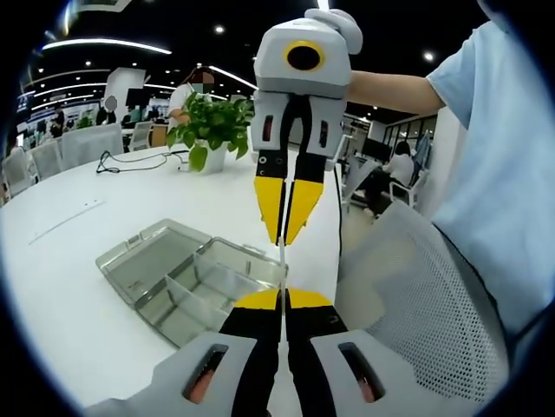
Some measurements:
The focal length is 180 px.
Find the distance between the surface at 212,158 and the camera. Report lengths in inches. 24.7 in
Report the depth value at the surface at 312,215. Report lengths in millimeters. 507 mm
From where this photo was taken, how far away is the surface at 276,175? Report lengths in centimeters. 13.0 cm
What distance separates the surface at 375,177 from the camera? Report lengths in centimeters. 281.5 cm
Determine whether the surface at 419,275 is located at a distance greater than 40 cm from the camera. no
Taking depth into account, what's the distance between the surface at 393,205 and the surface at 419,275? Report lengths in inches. 5.7 in
